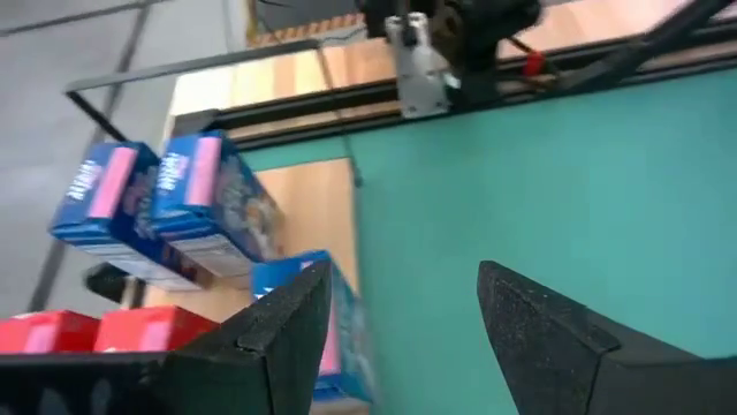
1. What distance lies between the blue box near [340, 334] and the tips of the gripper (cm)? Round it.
9
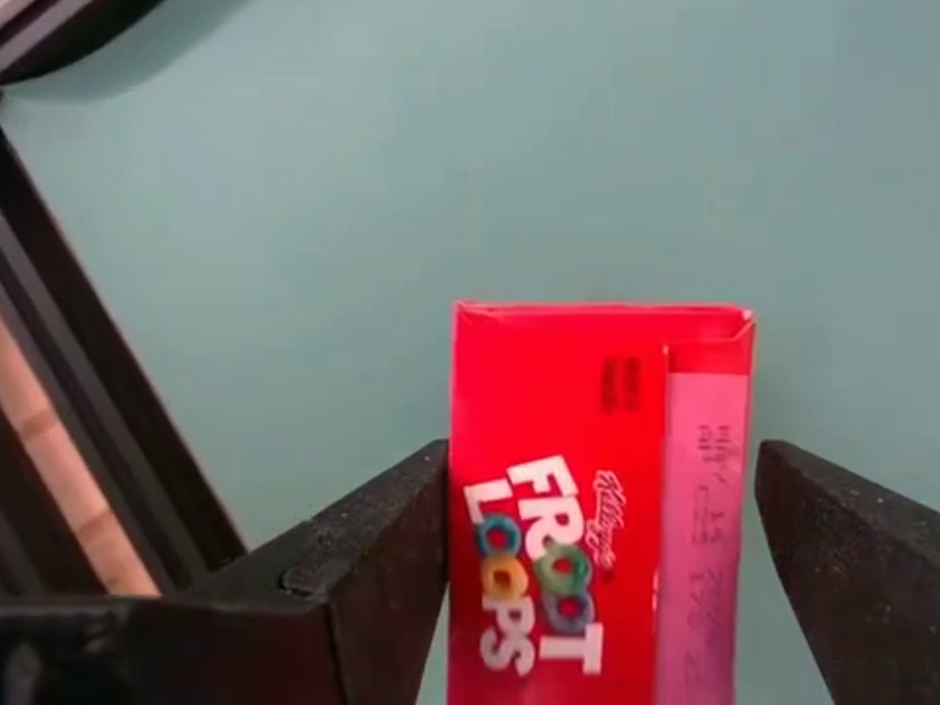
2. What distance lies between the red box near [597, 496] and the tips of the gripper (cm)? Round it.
2
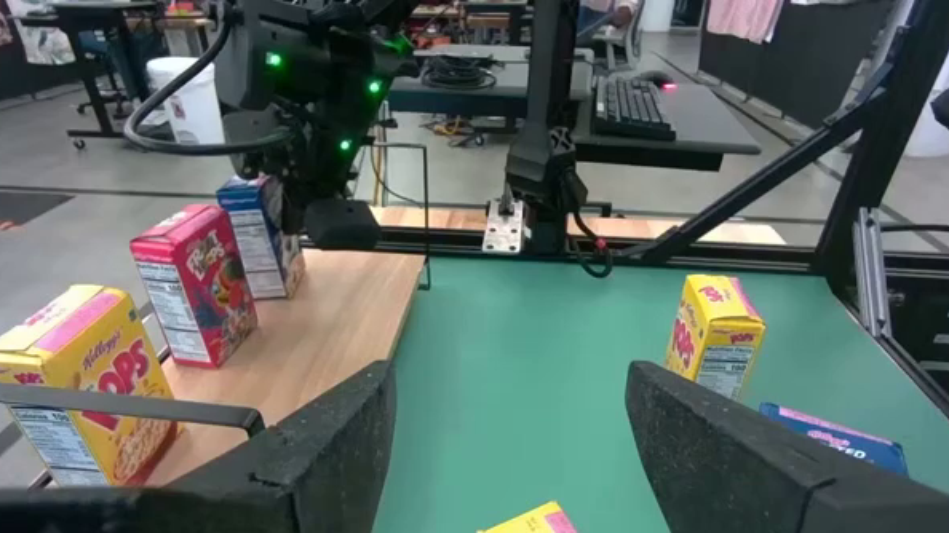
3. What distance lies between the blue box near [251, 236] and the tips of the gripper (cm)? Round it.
45
